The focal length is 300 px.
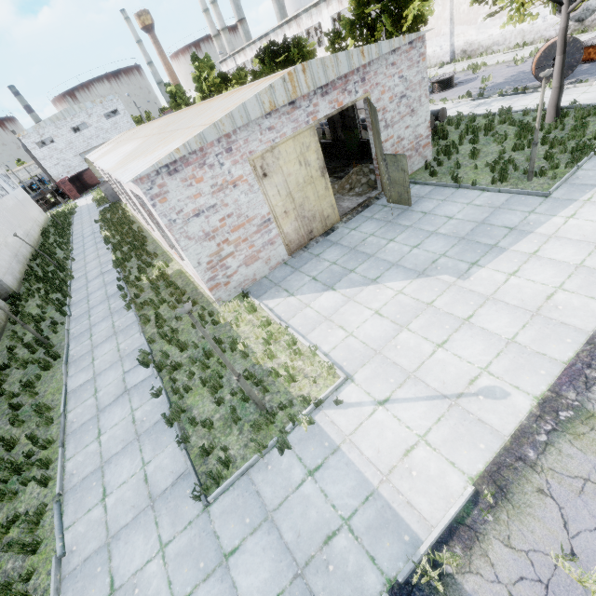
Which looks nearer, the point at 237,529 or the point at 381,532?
the point at 381,532

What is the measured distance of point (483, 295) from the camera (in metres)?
7.62

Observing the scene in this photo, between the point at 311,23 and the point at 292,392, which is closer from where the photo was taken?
the point at 292,392

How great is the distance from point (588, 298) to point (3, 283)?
30.0 metres

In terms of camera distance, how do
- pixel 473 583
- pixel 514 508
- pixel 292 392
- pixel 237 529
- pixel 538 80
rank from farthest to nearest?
pixel 538 80
pixel 292 392
pixel 237 529
pixel 514 508
pixel 473 583

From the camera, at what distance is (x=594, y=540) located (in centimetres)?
398

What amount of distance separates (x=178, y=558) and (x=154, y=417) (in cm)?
360

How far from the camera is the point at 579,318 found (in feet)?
20.8

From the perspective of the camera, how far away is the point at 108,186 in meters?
33.9

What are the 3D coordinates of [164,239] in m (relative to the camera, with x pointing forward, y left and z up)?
(13.98, 6.27, 2.73)

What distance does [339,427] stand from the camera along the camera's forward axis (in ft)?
20.7

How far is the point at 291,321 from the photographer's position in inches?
367

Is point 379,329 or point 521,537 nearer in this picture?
point 521,537

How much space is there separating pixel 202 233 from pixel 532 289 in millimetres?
9473

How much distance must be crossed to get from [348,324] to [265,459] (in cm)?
401

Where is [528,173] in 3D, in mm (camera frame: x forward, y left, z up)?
(10555, -8163, 4403)

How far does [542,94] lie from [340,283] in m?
8.33

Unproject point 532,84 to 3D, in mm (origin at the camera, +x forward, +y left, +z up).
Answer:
(18125, -14245, 12999)

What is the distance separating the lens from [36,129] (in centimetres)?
5309

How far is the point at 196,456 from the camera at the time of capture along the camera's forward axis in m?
6.93

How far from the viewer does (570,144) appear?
38.1 ft

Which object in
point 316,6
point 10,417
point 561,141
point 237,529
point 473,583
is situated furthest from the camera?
point 316,6

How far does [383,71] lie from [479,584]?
14.6 m
